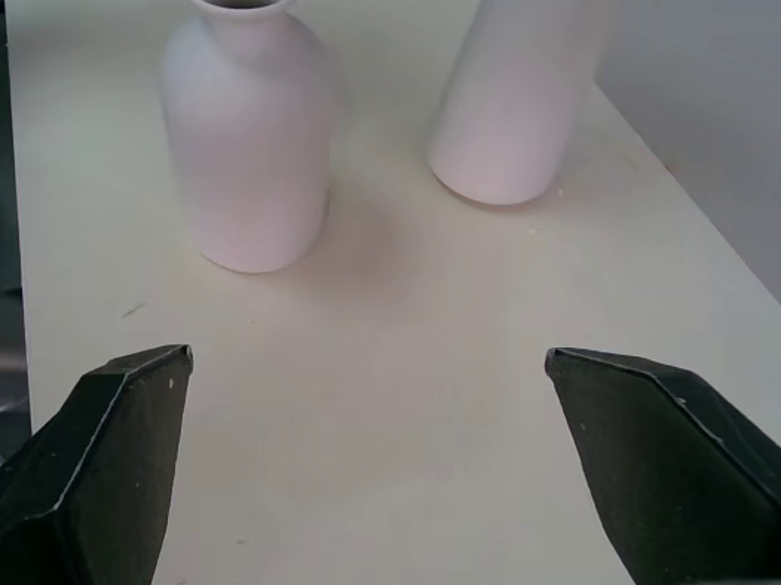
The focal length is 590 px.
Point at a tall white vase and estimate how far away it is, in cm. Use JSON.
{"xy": [248, 76], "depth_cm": 22.0}
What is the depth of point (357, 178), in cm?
35.8
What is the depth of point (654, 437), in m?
0.074
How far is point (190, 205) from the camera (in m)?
0.288
